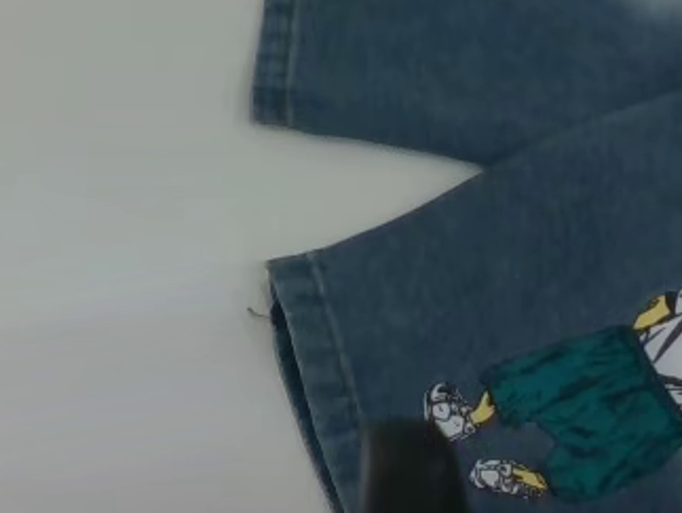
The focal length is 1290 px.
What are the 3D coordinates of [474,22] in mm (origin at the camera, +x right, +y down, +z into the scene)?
(60, -107, 592)

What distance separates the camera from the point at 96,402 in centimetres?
47.6

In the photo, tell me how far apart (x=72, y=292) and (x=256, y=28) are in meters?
0.163

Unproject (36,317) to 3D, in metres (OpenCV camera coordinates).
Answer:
(-0.118, 0.024, 0.495)

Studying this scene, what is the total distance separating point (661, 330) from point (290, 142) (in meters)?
0.169

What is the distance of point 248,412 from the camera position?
0.477 m

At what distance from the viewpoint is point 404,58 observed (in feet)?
1.897

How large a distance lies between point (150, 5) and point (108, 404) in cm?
21.0

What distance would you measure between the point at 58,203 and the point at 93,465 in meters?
0.121

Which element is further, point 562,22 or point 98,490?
point 562,22

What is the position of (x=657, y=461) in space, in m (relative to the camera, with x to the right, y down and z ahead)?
(0.110, 0.072, 0.468)

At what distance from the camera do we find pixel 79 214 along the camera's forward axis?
524 mm

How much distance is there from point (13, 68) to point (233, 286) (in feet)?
0.505

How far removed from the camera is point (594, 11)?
601 mm

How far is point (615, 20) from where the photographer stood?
59.9 centimetres

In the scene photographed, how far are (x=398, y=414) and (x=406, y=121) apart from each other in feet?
0.469

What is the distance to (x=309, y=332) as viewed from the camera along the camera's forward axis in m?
0.488

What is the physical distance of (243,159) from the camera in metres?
0.546

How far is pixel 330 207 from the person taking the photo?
534mm

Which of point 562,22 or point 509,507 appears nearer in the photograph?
point 509,507
